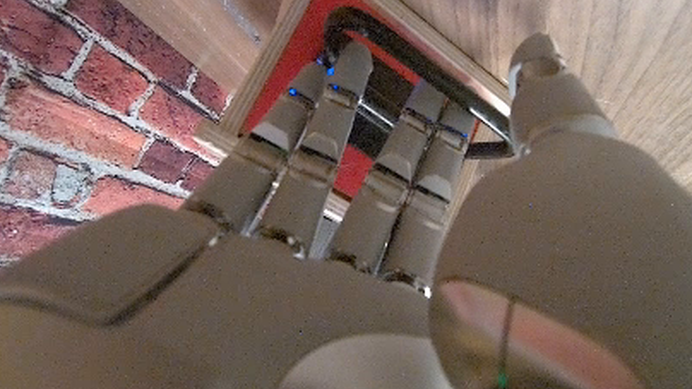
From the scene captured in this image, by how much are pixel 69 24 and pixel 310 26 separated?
44.0 centimetres

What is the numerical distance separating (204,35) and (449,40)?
1.114 feet

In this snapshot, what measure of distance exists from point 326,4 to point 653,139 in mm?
186

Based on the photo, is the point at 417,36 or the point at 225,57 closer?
the point at 417,36

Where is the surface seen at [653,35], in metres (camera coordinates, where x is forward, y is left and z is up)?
(0.129, -0.118, 0.056)

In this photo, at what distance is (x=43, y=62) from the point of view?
0.478 metres

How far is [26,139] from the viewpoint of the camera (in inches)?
19.60

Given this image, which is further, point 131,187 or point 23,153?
point 131,187

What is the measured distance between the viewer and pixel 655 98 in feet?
0.515

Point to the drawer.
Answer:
(304, 55)

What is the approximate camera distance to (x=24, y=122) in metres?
0.489

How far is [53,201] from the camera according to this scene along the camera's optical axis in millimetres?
551

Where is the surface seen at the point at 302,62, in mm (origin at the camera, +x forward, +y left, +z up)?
(188, 20, 61)

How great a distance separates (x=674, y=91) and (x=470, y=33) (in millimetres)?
95

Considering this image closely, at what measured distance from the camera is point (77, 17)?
48.8cm

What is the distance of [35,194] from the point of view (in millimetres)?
529

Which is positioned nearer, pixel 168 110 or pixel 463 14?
pixel 463 14

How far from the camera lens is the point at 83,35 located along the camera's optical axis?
0.500 metres
